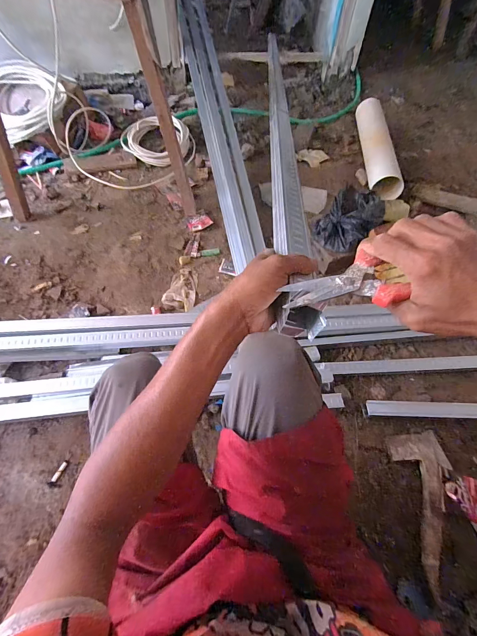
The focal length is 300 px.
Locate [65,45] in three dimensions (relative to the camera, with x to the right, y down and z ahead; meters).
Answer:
(-0.821, -1.299, 1.446)

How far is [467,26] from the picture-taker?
5.773 feet

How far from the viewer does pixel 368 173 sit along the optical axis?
1.250m

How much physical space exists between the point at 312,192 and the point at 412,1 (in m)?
1.637

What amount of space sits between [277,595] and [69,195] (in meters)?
1.382

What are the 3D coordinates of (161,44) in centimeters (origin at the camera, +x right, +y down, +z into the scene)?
(-36.8, -131.3, 146.0)

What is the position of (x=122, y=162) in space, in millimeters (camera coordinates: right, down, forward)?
(-510, -686, 1341)

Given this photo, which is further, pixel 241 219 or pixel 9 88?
pixel 9 88

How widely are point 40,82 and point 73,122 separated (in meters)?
0.225

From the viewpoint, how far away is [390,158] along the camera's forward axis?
1178 millimetres

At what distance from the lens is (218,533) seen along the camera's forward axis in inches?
14.56

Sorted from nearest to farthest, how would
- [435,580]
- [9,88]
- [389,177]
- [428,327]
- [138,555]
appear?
1. [428,327]
2. [138,555]
3. [435,580]
4. [389,177]
5. [9,88]

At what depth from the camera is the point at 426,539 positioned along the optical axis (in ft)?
1.975

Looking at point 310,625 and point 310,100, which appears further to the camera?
point 310,100

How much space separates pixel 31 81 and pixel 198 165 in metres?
0.749

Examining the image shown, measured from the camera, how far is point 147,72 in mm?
848

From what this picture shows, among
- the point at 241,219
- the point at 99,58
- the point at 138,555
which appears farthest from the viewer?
the point at 99,58

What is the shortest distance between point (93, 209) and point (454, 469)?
1.400 metres

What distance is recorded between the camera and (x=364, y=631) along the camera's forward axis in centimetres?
26.6

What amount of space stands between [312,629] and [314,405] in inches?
8.68

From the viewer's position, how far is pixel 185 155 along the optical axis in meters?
1.362

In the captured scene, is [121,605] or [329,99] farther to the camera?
[329,99]

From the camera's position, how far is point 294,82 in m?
1.638
